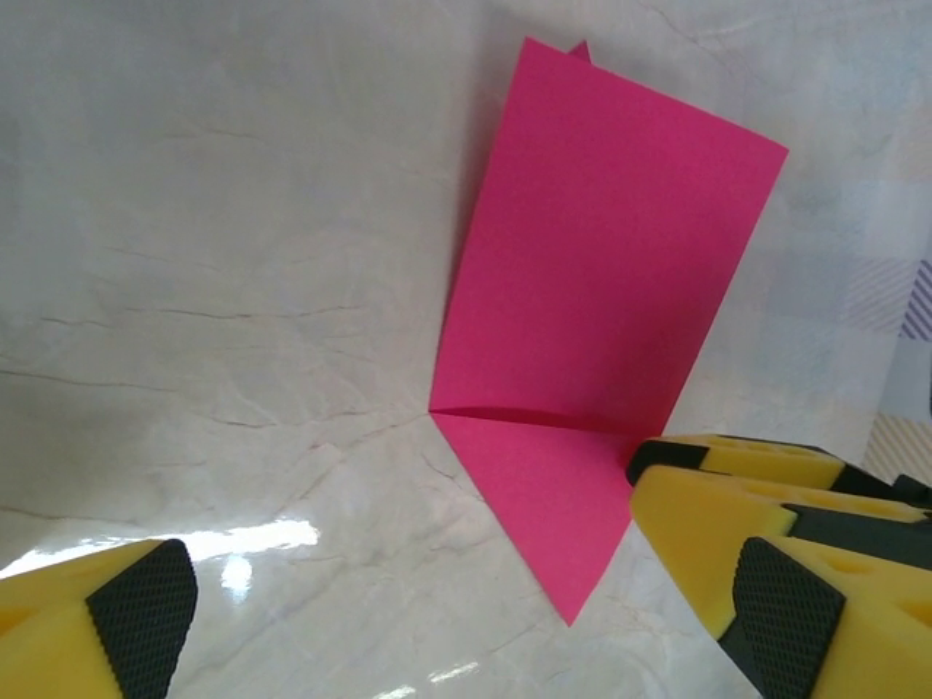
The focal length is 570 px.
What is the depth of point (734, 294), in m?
0.276
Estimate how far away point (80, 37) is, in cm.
8.8
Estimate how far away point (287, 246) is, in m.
0.118
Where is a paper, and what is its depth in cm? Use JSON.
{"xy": [622, 197], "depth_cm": 16.0}
